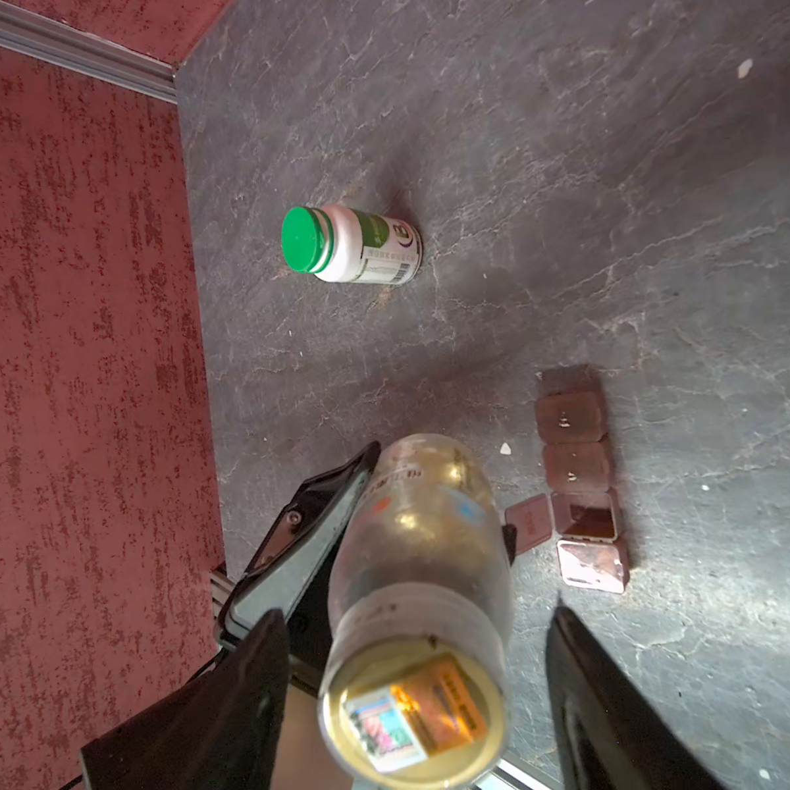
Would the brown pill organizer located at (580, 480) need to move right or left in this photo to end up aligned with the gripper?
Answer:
left
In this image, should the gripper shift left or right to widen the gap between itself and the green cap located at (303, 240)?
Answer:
right
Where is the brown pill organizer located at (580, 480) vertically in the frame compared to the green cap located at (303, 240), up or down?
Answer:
down
